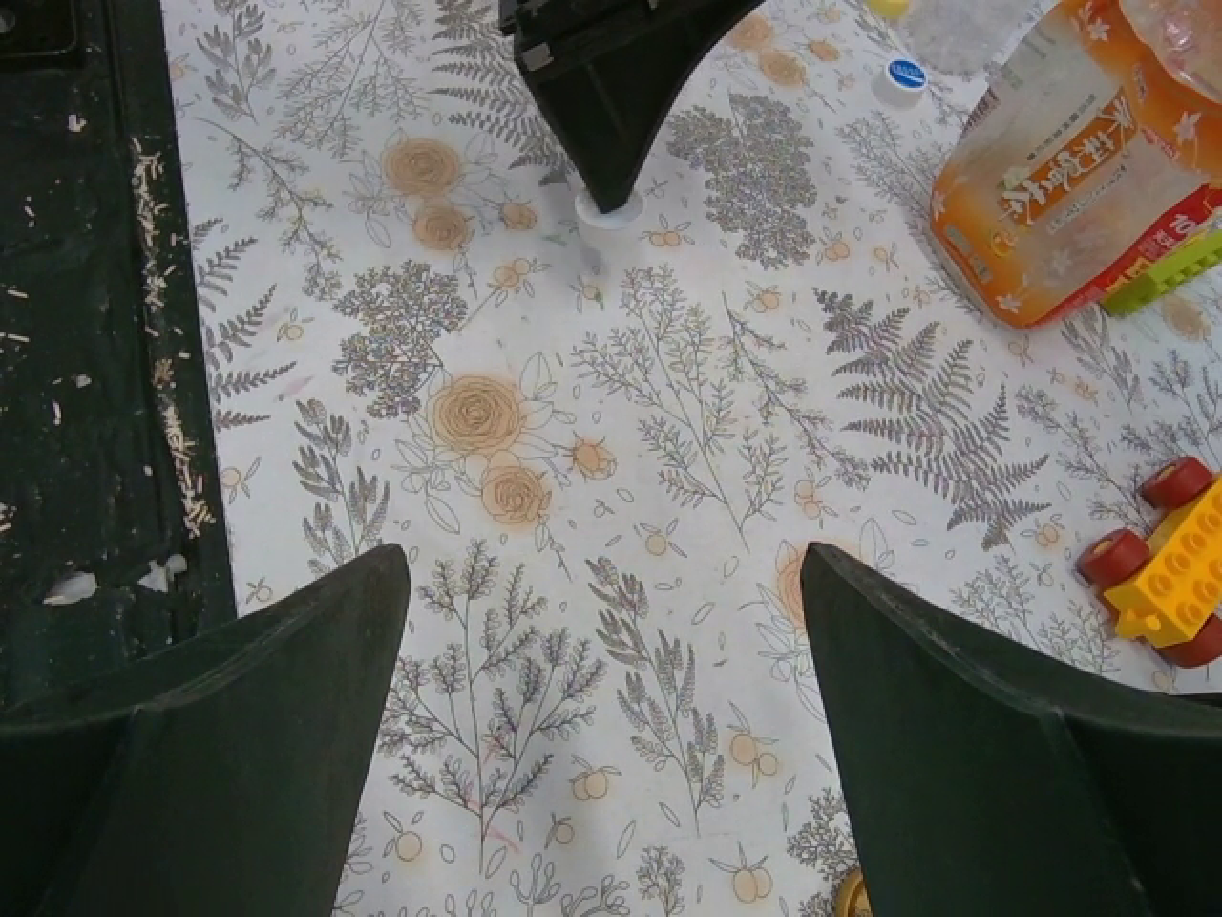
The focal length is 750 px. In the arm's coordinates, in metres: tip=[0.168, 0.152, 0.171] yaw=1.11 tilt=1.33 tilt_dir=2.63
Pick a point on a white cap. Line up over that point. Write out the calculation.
White cap: pixel (902, 81)
Going straight down, the gripper lands at: (539, 695)
Gap right in the image ≈ 0.206 m
Gap up in the image ≈ 0.368 m
Image right, in the arm's axes = (cos(yaw), sin(yaw)) = (cos(1.11), sin(1.11)) = (0.445, 0.896)
Image up, in the arm's axes = (-sin(yaw), cos(yaw)) = (-0.896, 0.445)
Move = gap right × image right + gap up × image up = 0.206 × (0.445, 0.896) + 0.368 × (-0.896, 0.445) = (-0.238, 0.348) m
Target = tip + move = (0.168, 0.152) + (-0.238, 0.348) = (-0.070, 0.500) m
Length of the move = √((-0.238)² + 0.348²) = 0.422 m
Already lined up (within 0.02 m)? 0.422 ≥ 0.02, so no
